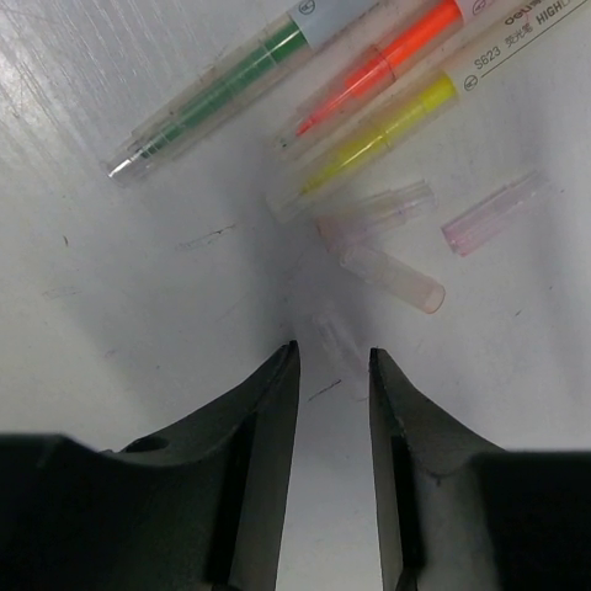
Prompt: Left/right offset of the orange pen @ (441, 19) with respect to the end effector? I need it in inches. Roughly is fine. Reply in plain English.
Response: Just about 1 inch to the right.

Prompt: How far to the side of the end effector does the green pen @ (229, 86) lie? I need it in inches. Roughly is fine. Reply in plain English.
Response: 1 inch to the left, more or less.

Prompt: find the forward offset of the green pen @ (229, 86) from the fingertips along the gripper's axis
I need it in inches. Roughly is fine. Reply in plain English.
Response: Around 1 inch to go.

